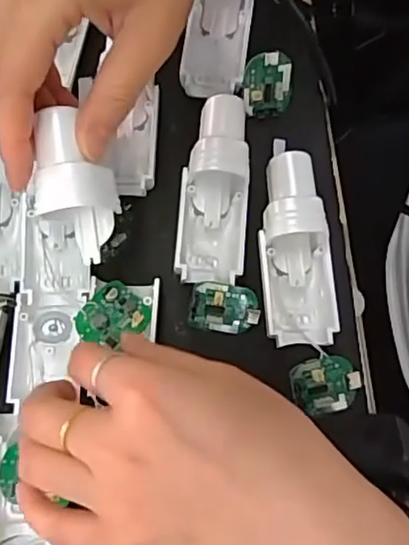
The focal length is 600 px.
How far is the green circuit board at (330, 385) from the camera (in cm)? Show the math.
Endpoints: (290, 383), (362, 383)
Actual span: about 3.5 cm
Span in the image = 362 - 290 = 72 px
Depth = focal length * actual span / span in the image = 600 * 3.5 / 72 = 29.2 cm
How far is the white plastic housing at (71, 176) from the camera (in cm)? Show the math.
Endpoints: (74, 107), (85, 264)
Actual span: about 6.6 cm
Span in the image = sqrt((85 - 74)^2 + (264 - 107)^2) = 157 px
Depth = focal length * actual span / span in the image = 600 * 6.6 / 157 = 25.2 cm
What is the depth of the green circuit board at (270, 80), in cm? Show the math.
Endpoints: (266, 52), (266, 117)
Actual span: about 3.5 cm
Span in the image = 117 - 52 = 65 px
Depth = focal length * actual span / span in the image = 600 * 3.5 / 65 = 32.3 cm
